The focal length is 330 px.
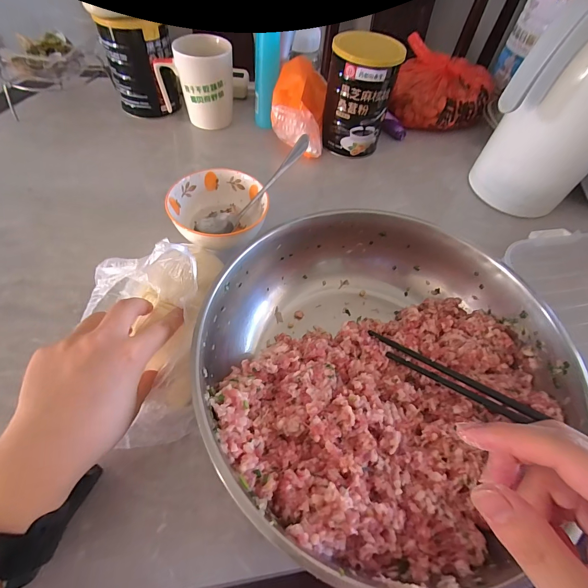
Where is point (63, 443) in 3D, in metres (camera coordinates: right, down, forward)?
(-0.135, 0.088, 0.192)

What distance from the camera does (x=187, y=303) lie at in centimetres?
27.8

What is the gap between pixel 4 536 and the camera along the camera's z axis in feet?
0.544

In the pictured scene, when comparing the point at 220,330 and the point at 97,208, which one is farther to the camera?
the point at 97,208

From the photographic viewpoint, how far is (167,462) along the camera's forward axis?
27.3 cm

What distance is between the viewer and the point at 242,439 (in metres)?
0.230

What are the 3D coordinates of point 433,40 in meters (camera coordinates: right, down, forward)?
(0.420, -0.762, 0.989)

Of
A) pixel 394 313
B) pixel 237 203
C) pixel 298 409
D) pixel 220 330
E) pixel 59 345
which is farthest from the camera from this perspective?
pixel 237 203

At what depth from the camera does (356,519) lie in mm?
207

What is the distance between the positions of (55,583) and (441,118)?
75.1cm

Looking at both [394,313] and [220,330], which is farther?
[394,313]

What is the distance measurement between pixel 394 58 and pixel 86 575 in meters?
0.627

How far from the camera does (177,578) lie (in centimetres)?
23.2

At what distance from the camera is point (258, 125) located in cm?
57.8

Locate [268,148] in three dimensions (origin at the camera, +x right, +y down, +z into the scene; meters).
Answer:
(-0.043, -0.246, 0.556)

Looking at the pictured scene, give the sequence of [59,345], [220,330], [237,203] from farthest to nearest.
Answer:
[237,203] > [220,330] > [59,345]

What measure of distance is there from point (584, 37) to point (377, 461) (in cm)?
47.6

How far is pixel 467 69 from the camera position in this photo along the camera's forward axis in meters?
0.600

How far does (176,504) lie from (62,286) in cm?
25.4

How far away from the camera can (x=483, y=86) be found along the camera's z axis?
59.6 cm

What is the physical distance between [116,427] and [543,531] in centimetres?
23.1

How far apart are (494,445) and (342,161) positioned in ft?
1.604

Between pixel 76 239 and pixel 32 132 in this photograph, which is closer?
pixel 76 239
